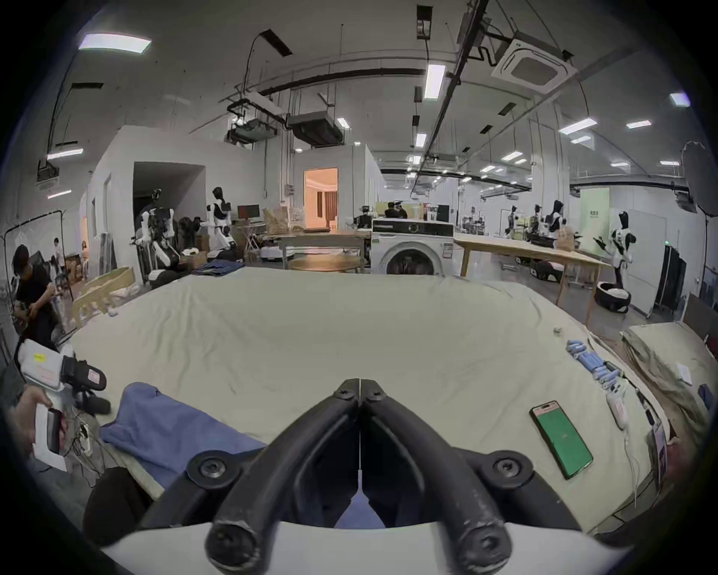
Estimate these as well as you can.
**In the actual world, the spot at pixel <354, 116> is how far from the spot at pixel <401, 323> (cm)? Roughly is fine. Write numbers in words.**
Eight hundred eighty-three centimetres

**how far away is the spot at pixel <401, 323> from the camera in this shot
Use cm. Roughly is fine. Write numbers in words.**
Fifty-nine centimetres

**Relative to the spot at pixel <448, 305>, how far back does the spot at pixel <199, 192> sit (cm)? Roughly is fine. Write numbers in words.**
Three hundred seven centimetres

